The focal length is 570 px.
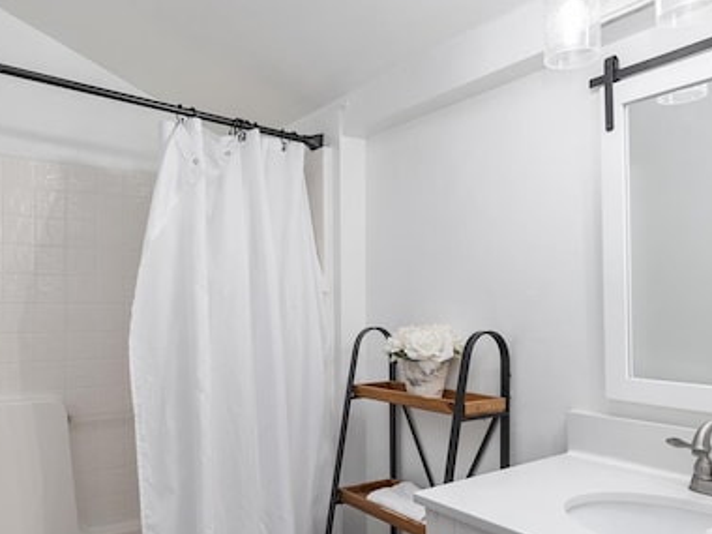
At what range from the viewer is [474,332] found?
67.7 inches

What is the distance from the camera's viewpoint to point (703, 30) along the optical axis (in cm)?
131

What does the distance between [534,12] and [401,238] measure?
0.80 metres

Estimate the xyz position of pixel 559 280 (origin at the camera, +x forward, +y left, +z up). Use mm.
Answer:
(1549, -540, -40)

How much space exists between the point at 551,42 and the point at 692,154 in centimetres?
41

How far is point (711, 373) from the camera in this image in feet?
4.15

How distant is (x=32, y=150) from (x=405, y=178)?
1.45 m

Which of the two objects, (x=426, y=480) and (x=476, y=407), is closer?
(x=476, y=407)

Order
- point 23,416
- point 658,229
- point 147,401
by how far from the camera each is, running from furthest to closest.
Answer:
point 23,416
point 147,401
point 658,229

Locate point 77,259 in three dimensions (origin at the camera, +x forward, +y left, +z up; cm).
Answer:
(228, 113, 3)

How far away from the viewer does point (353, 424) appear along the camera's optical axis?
2151 mm

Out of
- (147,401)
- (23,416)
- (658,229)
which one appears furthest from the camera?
(23,416)

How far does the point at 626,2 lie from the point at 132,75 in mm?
1772

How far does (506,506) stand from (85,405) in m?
1.80

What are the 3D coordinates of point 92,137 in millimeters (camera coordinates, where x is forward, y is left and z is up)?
(2361, 1092, 529)

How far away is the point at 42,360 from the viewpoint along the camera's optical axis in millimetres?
2157

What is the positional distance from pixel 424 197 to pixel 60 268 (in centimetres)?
145

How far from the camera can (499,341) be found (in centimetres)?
164

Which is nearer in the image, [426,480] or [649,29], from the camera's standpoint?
[649,29]

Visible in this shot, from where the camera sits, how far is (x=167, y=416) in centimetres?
170

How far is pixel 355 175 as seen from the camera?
2.21 metres

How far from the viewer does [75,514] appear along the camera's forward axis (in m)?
2.07
